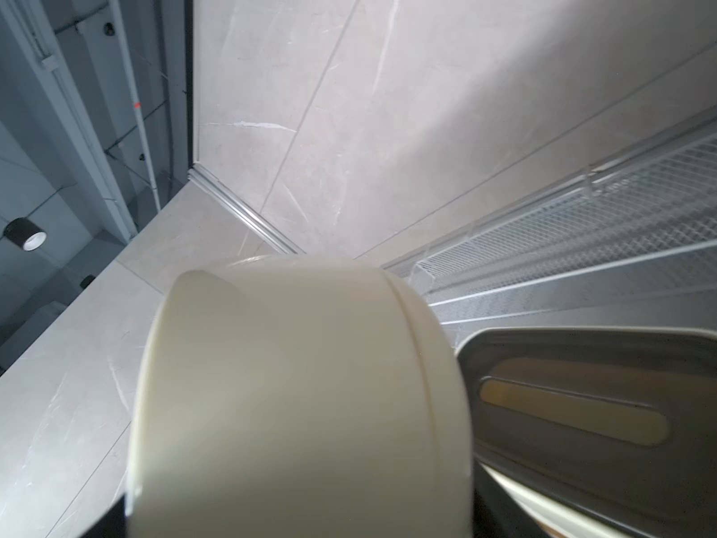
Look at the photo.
**The surface at 546,392 closer than the surface at 320,167?**
Yes

**distance from camera to the surface at 671,359, in millimeters? Use a full sentence.**
The camera sees the surface at 671,359 at a depth of 196 millimetres.

**How far from the camera would you say the surface at 647,424 is, in millimeters? Use a full sentence.**
The surface at 647,424 lies at roughly 187 millimetres from the camera.

